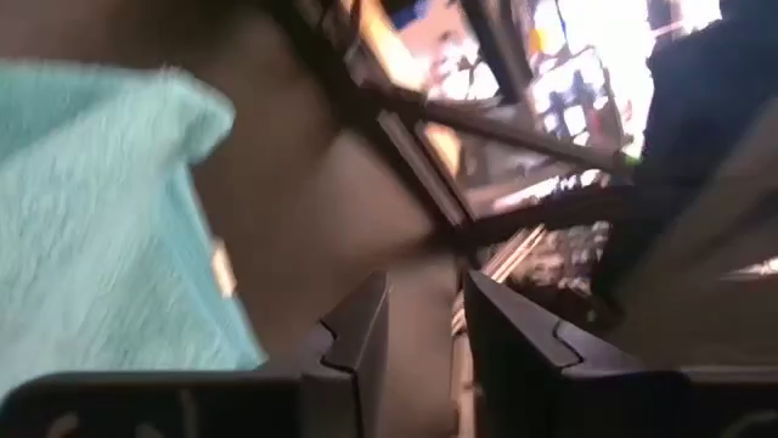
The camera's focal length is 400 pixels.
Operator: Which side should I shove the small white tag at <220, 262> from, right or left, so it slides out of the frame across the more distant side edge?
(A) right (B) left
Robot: (B)
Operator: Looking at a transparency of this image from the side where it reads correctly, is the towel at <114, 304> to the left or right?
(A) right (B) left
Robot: (B)
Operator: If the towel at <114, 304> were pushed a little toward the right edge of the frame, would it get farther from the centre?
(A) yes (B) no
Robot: (B)
